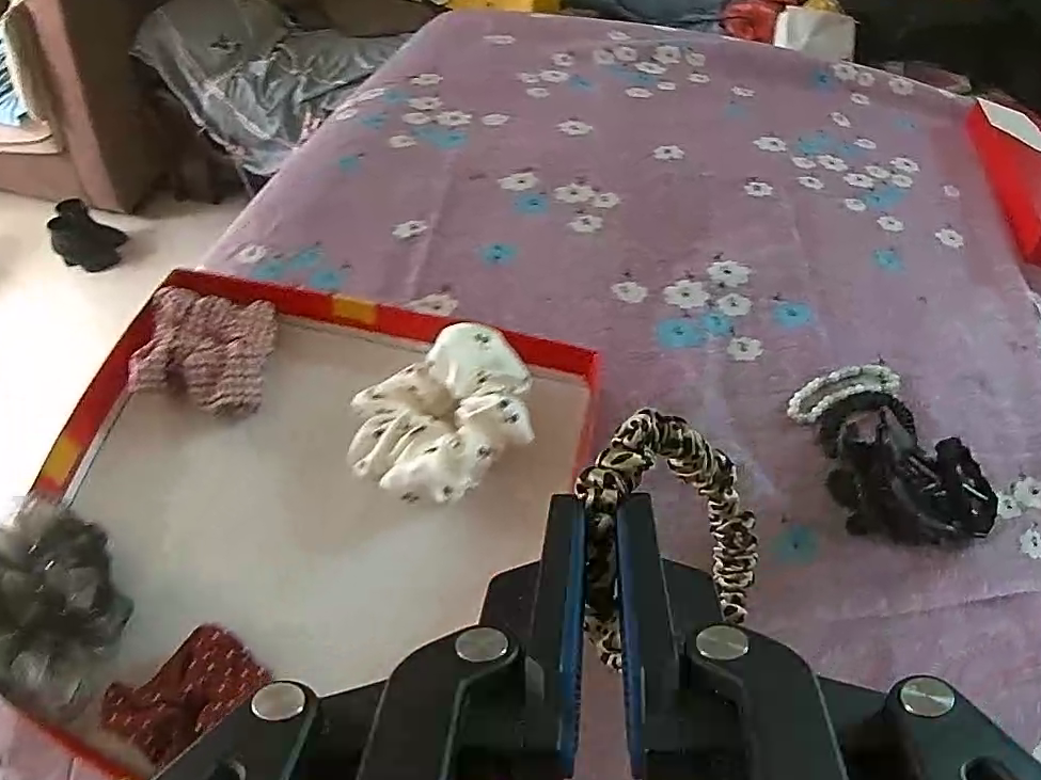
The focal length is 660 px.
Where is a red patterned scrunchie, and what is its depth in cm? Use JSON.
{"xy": [207, 347], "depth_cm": 29.4}
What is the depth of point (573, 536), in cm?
10.8
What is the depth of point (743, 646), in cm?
7.8
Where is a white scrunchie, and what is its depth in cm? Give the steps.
Position in the image: (442, 422)
Edges: (364, 478), (523, 361)
Size in pixels = √((523 - 364)² + (478 - 361)²) = 197 px
Actual size ≈ 9.3 cm
Depth = focal length × actual size / size in pixels = 660 × 9.3 / 197 = 31.2 cm
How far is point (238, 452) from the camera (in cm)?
29.2
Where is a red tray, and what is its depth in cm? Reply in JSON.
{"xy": [74, 427], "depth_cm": 26.2}
